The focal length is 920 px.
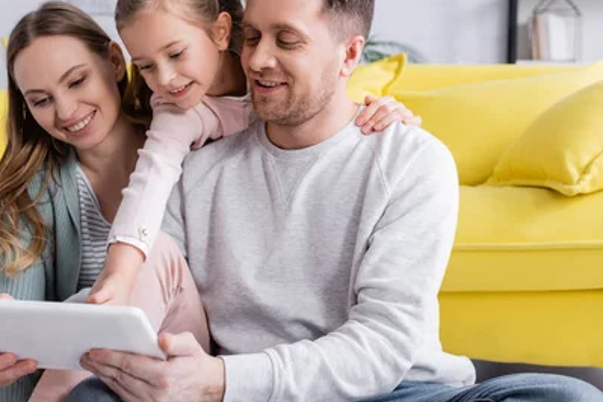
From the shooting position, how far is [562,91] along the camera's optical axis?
2423mm

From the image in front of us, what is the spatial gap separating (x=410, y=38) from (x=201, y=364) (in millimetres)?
3729

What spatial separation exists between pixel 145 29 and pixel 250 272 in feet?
1.41

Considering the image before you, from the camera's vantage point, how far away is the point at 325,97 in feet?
4.51

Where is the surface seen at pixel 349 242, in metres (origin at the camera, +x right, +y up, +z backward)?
(0.07, -0.06, -1.34)

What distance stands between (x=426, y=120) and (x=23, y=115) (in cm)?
116

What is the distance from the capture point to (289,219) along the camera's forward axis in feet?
4.48

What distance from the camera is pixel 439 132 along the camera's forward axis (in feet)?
7.88

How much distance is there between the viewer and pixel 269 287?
1346 mm

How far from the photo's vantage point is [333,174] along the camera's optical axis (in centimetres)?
138

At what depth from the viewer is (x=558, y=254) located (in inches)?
73.7

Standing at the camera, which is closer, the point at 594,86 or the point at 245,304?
the point at 245,304

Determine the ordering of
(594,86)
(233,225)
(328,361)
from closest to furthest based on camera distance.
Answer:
(328,361) → (233,225) → (594,86)

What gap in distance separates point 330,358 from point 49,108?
0.67 meters

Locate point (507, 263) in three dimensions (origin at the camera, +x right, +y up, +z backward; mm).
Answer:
(420, -128, -1899)

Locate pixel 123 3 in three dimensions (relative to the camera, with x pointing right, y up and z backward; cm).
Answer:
(-29, 32, -148)

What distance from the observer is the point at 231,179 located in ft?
4.73

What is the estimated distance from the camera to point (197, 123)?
1.48m

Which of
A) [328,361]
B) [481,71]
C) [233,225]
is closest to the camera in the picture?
[328,361]

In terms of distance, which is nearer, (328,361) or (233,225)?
(328,361)

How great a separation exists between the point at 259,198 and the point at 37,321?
1.45 ft

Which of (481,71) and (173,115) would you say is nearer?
(173,115)

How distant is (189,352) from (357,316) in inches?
9.3
